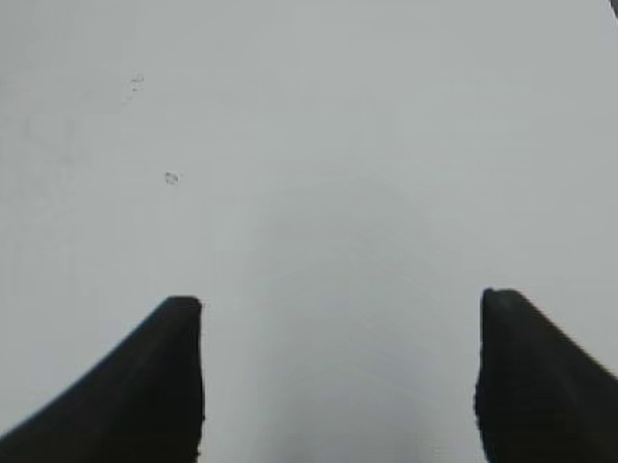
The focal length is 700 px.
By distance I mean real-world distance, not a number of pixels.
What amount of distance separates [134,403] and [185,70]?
1.287ft

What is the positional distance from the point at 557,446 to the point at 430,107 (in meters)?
0.378

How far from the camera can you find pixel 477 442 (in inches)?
13.01

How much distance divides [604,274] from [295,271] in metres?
0.171

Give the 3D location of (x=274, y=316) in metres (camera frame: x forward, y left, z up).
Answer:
(0.361, 0.018, -0.044)

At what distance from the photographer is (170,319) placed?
10.7cm

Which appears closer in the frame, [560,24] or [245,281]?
[245,281]

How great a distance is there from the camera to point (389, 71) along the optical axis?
0.461 metres

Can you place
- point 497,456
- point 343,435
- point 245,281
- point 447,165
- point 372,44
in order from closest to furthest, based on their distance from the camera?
point 497,456, point 343,435, point 245,281, point 447,165, point 372,44

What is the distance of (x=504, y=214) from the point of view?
40.1 cm

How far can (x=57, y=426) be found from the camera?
0.082 meters

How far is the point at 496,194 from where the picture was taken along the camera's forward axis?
0.408 meters

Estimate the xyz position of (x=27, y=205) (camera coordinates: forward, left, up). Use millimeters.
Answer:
(393, 153, 14)

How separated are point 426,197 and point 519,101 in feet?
0.344

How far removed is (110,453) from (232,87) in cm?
38.9

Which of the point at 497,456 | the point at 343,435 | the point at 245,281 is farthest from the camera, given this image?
the point at 245,281

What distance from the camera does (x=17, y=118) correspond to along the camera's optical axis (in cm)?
42.7

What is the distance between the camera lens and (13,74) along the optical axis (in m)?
0.446

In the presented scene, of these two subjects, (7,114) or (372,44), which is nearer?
(7,114)

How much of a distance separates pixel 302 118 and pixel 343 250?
98 mm

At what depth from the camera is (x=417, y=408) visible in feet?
1.109

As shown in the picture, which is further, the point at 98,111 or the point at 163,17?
the point at 163,17

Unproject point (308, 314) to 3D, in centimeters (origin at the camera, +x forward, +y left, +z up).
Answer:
(36.3, 0.0, -4.2)
